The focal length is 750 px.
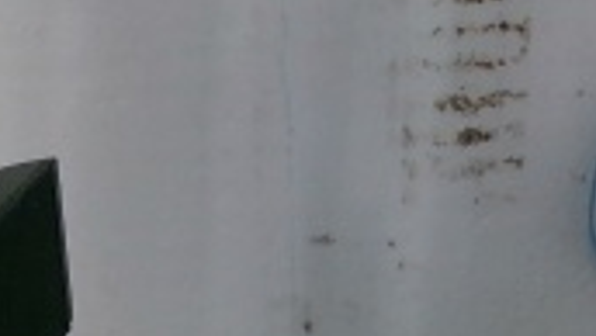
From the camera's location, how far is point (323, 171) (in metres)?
0.255

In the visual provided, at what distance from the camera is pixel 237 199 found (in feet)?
0.853

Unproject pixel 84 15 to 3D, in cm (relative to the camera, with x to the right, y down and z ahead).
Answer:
(-7.3, -5.2, 25.6)

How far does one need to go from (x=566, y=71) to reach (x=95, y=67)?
156 mm

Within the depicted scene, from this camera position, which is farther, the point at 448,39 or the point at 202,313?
the point at 202,313

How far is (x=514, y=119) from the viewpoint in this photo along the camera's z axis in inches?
9.70

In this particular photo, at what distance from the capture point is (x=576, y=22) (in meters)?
0.240

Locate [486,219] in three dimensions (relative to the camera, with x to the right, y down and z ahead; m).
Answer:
(0.063, 0.017, 0.252)

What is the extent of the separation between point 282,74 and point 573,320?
12.8cm

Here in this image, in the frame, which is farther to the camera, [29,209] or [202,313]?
[202,313]

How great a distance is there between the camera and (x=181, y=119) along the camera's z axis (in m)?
0.258

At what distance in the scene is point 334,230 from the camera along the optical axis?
258 mm

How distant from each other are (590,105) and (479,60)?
38 mm

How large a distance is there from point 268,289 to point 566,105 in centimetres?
11.7

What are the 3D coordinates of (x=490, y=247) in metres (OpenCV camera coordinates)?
(0.064, 0.027, 0.253)

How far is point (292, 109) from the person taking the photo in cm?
25.3

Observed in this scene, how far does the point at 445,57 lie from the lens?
246 millimetres

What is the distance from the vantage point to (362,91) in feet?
0.820

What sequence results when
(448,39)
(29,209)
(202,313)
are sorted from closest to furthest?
(29,209)
(448,39)
(202,313)

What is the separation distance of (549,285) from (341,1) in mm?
117

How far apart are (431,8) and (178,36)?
0.275 feet

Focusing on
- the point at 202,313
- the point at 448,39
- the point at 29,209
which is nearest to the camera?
the point at 29,209
